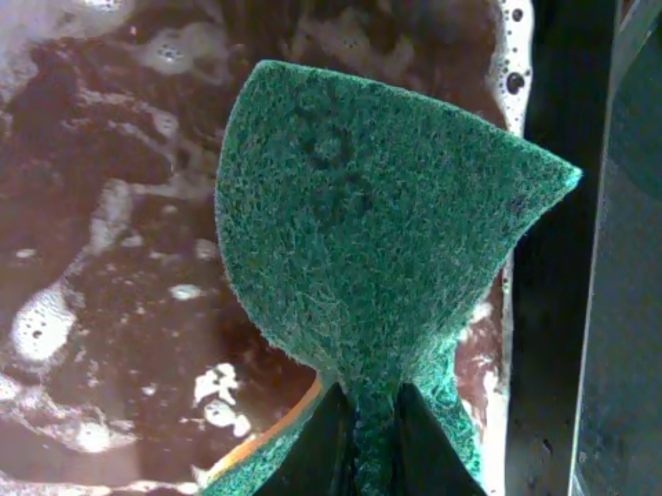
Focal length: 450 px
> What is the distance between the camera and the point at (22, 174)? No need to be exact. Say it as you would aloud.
Twelve centimetres.
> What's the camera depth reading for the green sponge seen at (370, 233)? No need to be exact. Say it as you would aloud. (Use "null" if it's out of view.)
Eight centimetres.
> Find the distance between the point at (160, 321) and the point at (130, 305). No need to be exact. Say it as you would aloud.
One centimetre.
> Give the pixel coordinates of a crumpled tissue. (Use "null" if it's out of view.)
null
